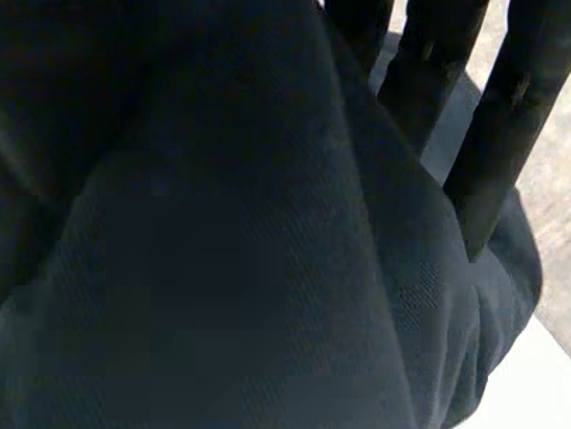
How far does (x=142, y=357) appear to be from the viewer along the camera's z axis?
0.078m

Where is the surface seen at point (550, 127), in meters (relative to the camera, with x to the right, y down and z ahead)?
(0.297, -0.097, 0.630)

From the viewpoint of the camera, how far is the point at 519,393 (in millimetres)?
317

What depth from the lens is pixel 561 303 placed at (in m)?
0.578

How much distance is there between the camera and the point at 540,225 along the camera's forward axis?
61.0 cm

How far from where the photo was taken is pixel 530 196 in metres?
0.625

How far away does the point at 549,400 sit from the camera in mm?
355

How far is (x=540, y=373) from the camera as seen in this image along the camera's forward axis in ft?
1.295

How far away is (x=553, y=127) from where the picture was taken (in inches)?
24.73
